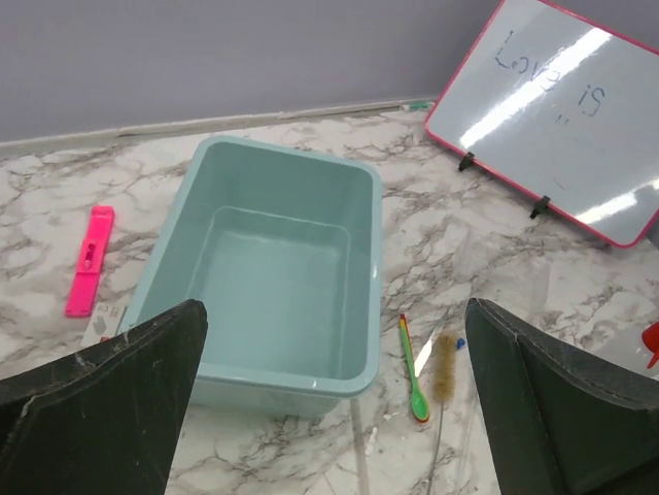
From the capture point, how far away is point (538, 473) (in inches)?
3.59

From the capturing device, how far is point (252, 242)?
61.3 cm

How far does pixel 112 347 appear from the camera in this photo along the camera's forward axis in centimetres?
10.3

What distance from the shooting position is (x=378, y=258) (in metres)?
0.450

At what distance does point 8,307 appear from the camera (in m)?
0.512

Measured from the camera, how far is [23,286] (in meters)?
0.529

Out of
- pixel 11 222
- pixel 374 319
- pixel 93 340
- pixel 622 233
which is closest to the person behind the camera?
pixel 374 319

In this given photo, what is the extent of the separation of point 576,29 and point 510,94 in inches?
5.80

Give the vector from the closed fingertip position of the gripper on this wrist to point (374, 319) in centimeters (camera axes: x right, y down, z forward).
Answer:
(3.9, 4.5, 25.7)

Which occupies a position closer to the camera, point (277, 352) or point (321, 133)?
point (277, 352)

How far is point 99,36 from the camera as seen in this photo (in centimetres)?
61.6

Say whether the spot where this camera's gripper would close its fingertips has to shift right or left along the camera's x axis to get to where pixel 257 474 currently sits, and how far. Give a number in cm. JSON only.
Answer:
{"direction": "left", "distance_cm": 7.3}

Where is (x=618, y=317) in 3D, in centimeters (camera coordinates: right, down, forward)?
(44.1, 10.6, 64.6)

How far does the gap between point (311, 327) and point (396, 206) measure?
26.6 centimetres

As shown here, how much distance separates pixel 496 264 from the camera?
672 millimetres

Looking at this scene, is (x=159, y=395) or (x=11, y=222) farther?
(x=11, y=222)

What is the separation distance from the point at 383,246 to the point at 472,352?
51.8 cm

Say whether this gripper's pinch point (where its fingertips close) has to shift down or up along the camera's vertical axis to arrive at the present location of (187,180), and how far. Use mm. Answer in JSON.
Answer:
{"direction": "up", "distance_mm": 90}

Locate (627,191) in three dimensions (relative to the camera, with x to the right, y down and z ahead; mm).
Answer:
(490, -92, 696)

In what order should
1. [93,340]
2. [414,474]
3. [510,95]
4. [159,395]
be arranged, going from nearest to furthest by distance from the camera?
[159,395], [414,474], [93,340], [510,95]

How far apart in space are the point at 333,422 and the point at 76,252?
37.5 centimetres

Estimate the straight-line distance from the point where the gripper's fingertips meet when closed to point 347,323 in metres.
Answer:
0.361

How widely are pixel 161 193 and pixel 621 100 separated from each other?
74.3 centimetres

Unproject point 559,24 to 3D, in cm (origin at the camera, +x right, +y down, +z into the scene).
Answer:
(39.8, -38.5, 74.3)

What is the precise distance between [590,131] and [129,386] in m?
0.819

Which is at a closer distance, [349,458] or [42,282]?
[349,458]

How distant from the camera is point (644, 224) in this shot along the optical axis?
0.685 metres
